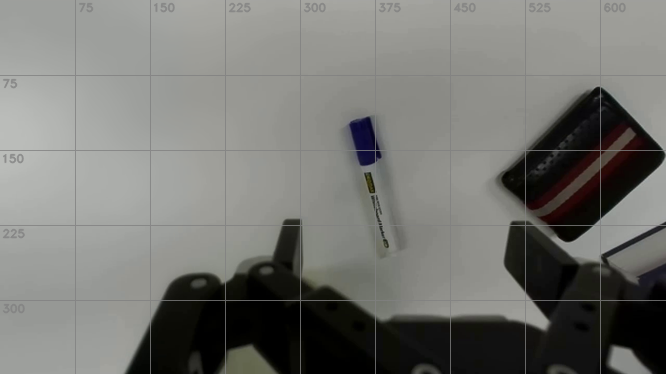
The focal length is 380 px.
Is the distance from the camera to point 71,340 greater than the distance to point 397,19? Yes.
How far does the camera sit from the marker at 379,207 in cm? 33.6
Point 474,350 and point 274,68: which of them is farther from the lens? point 274,68
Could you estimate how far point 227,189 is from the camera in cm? 33.7
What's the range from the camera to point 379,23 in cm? 29.7
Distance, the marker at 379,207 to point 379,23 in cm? 15.1
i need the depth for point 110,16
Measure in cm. 28.6
